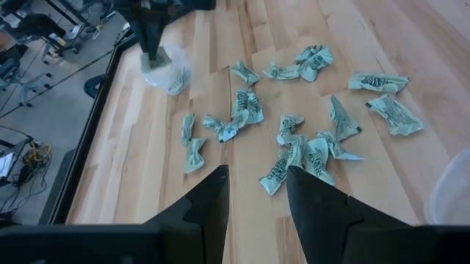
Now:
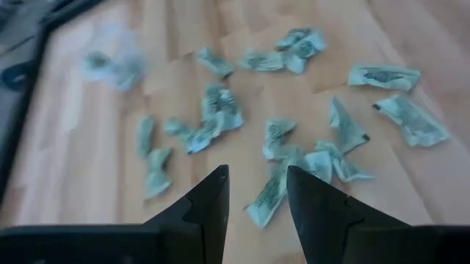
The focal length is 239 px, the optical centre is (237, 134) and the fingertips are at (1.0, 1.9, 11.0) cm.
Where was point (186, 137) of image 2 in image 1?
[218, 129]
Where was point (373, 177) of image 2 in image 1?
[362, 159]
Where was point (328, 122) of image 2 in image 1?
[329, 117]
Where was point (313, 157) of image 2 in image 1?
[314, 142]
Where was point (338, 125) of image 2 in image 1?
[334, 118]
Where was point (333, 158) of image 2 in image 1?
[329, 142]
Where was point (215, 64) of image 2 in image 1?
[245, 74]
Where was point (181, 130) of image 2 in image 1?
[215, 124]
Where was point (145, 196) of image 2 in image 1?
[185, 172]
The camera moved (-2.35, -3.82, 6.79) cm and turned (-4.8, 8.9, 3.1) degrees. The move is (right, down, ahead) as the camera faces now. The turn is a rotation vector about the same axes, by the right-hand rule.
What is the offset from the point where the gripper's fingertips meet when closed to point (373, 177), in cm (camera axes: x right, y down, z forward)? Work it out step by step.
In image 1: (362, 159)
Lens distortion: small
With the camera's turn undone = (362, 159) rotated by (4.8, -8.9, -3.1) degrees = (318, 133)
Parallax in x = 318 − 373 = -55 px
Pixels from centre = 318 − 237 = 81 px
Depth = (focal length × move right − pixels from centre × move ahead) ÷ parallax = (239 × (-2.35) − 81 × 6.79) ÷ (-55) = (-561.65 − 549.99) ÷ (-55) = -1111.64 ÷ (-55) = 20.2 cm
Right of the camera = (x − centre x) × depth ÷ focal length = (373 − 237) × 20.2 ÷ 239 = 11.5 cm
Down from the camera = (y − centre y) × depth ÷ focal length = (177 − 134) × 20.2 ÷ 239 = 3.6 cm
Offset = (right, down, depth) − fingertips = (11.5, 3.6, 20.2) − (1.0, 1.9, 11.0) = (10.5, 1.7, 9.2) cm
Would the fingertips close on that exact spot? no
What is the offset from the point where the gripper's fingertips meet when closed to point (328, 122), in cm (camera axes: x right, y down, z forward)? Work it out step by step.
In image 1: (329, 117)
Lens distortion: small
With the camera's turn undone = (329, 117) rotated by (4.8, -8.9, -3.1) degrees = (288, 94)
Parallax in x = 288 − 328 = -40 px
Pixels from centre = 288 − 237 = 51 px
Depth = (focal length × move right − pixels from centre × move ahead) ÷ parallax = (239 × (-2.35) − 51 × 6.79) ÷ (-40) = (-561.65 − 346.29) ÷ (-40) = -907.94 ÷ (-40) = 22.7 cm
Right of the camera = (x − centre x) × depth ÷ focal length = (328 − 237) × 22.7 ÷ 239 = 8.6 cm
Down from the camera = (y − centre y) × depth ÷ focal length = (122 − 134) × 22.7 ÷ 239 = -1.1 cm
Offset = (right, down, depth) − fingertips = (8.6, -1.1, 22.7) − (1.0, 1.9, 11.0) = (7.6, -3.0, 11.7) cm
Would the fingertips close on that exact spot? no
